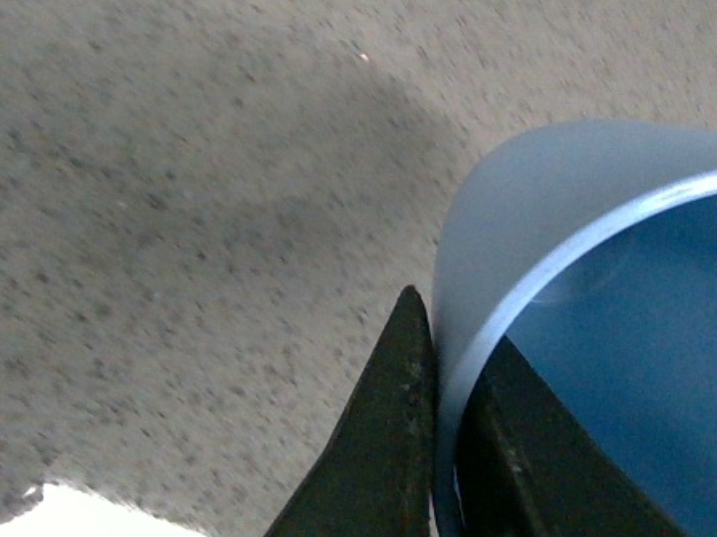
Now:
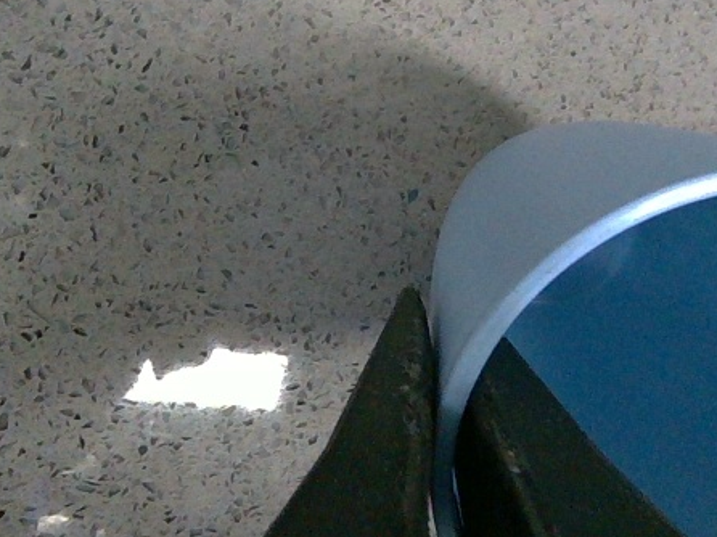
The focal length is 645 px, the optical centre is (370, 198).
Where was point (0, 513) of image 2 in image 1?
out of view
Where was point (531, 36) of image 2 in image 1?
hidden
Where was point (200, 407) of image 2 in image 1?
out of view
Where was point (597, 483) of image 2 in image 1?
on the gripper
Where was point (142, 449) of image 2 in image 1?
out of view
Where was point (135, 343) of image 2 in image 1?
out of view
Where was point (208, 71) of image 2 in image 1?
hidden
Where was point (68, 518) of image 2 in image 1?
out of view
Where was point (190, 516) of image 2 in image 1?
out of view
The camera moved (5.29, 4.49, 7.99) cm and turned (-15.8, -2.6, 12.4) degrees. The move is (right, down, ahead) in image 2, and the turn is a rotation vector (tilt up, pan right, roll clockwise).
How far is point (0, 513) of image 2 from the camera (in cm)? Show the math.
Match in image 1: out of view, so can't triangulate
Depth ≈ 13.6 cm
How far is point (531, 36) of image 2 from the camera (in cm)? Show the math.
Match in image 1: hidden, so can't triangulate
Depth ≈ 19.3 cm
